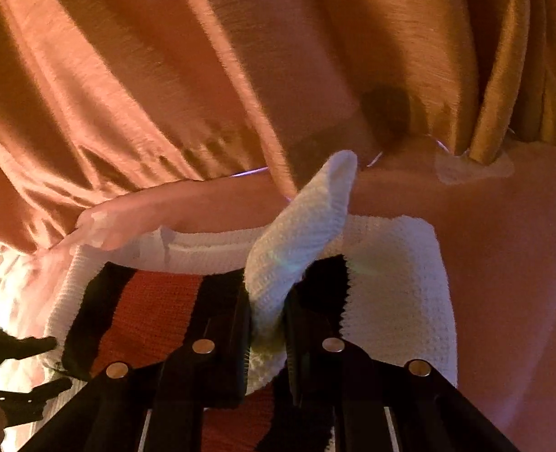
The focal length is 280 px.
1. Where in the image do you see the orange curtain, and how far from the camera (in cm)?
(175, 52), 23.8 centimetres
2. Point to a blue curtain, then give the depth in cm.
I don't see any blue curtain in this image.
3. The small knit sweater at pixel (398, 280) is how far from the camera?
About 19.2 centimetres from the camera.
